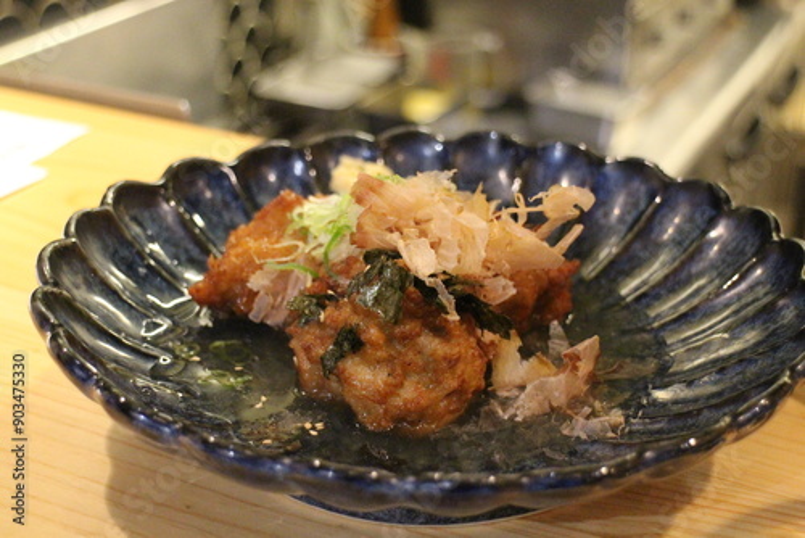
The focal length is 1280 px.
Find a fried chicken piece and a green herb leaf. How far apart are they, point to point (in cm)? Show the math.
Fried chicken piece: at (395, 364), depth ≈ 33.5 cm
Green herb leaf: at (340, 348), depth ≈ 33.7 cm
Difference in the image plane ≈ 1.5 cm
Depth difference = 33.7 - 33.5 = 0.2 cm
Straight-line distance = √(difference in the image plane² + depth difference²) = √(1.5² + 0.2²) = 1.5 cm
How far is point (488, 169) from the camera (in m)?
0.435
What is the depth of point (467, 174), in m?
0.437
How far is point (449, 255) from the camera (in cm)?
33.9
